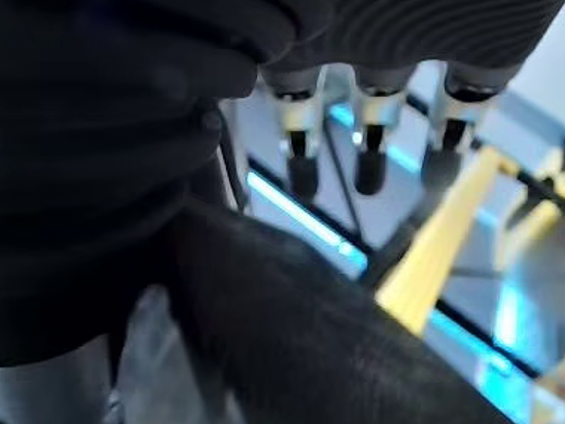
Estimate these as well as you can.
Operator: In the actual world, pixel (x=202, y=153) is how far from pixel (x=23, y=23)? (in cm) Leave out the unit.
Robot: 3
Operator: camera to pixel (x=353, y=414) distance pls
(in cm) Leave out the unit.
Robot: 7
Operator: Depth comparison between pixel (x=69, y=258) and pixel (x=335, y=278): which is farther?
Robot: pixel (x=335, y=278)
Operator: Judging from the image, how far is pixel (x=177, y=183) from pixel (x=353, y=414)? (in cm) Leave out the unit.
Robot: 5
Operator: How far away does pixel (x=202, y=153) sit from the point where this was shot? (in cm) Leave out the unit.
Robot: 7
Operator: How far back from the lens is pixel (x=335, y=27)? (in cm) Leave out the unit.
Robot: 8
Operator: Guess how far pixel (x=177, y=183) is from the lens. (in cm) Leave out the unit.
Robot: 8
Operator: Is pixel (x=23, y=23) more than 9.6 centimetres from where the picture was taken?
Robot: no
